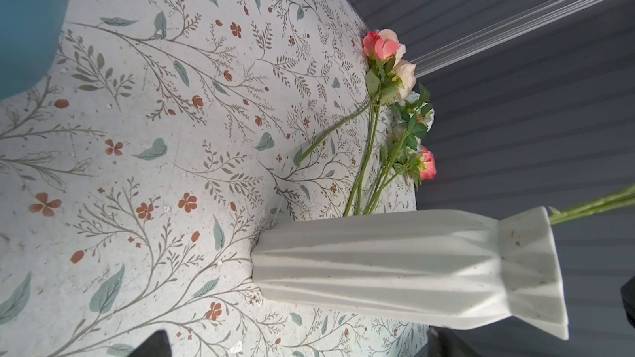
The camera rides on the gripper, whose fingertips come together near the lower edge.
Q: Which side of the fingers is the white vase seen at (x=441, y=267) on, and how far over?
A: From here, 8.9 centimeters to the right.
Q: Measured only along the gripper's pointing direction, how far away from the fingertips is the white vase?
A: 6.7 centimeters in the pointing direction.
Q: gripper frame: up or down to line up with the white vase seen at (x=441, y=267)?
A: It's down in the gripper's frame.
